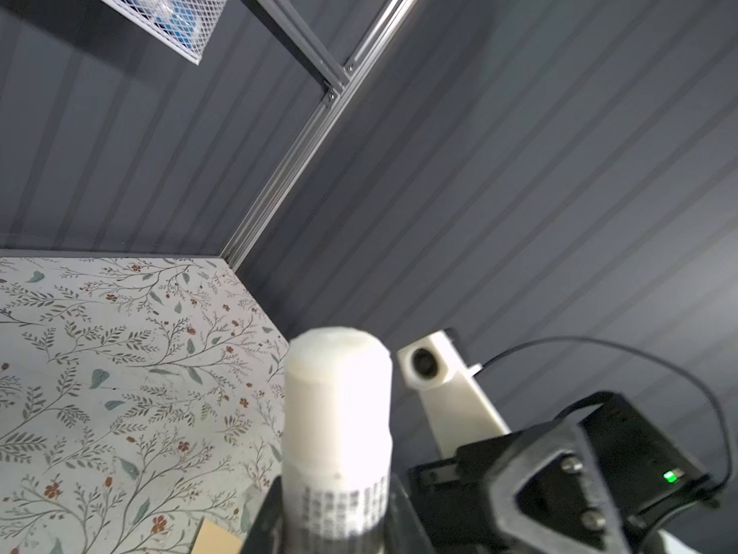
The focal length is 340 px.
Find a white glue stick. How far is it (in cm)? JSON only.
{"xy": [338, 417], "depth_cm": 6.7}
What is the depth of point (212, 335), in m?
0.615
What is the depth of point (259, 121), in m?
0.627
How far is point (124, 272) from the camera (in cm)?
57.4
